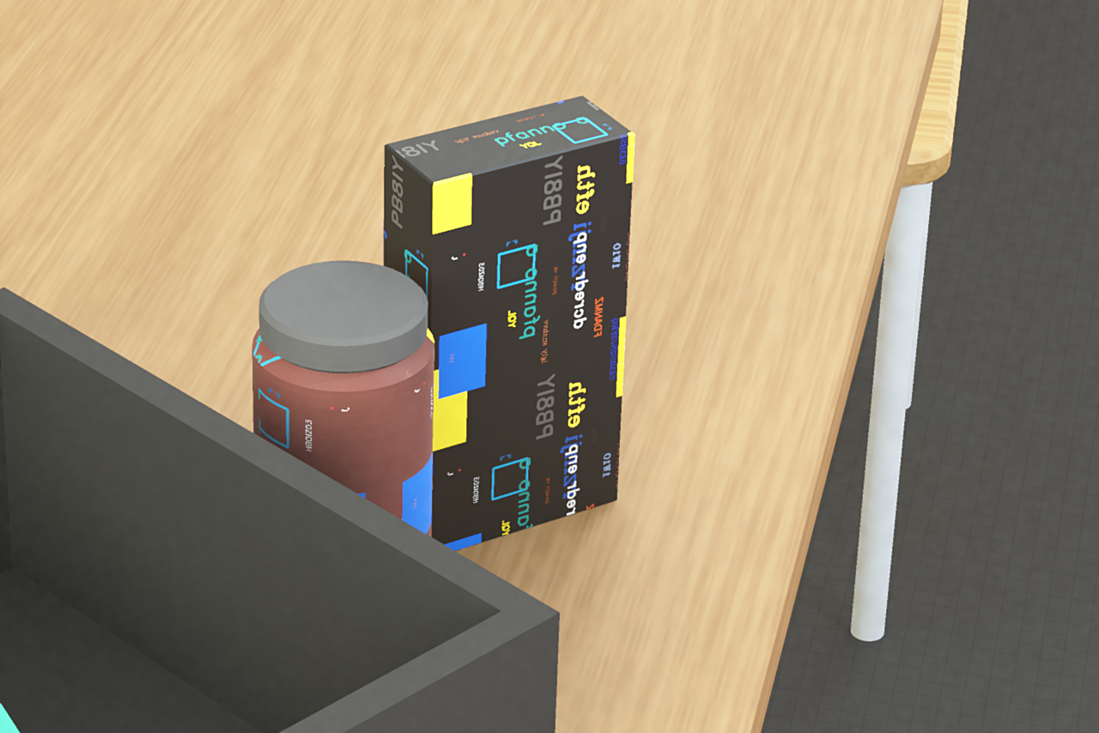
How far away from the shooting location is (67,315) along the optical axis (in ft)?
5.224

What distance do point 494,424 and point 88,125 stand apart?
0.418 m

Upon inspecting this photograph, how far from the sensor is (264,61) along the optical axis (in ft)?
5.975

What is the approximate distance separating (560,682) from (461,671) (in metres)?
0.202

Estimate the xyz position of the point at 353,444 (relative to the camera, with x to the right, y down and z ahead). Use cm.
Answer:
(-7.3, 2.9, 133.2)

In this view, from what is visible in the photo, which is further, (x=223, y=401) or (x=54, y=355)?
(x=223, y=401)

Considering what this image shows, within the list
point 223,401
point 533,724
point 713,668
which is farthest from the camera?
point 223,401

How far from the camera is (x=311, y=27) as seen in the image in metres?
1.858

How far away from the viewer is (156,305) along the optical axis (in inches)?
63.10

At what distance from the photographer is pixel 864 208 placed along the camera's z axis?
1.703 meters

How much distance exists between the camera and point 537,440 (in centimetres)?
143.4

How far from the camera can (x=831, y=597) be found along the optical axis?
3048 millimetres

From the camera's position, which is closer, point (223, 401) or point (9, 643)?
point (9, 643)

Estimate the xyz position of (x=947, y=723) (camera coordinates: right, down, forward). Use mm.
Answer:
(324, 291, 2898)

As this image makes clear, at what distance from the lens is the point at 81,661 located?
136.0cm

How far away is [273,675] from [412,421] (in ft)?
0.365

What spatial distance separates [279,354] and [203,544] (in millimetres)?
77
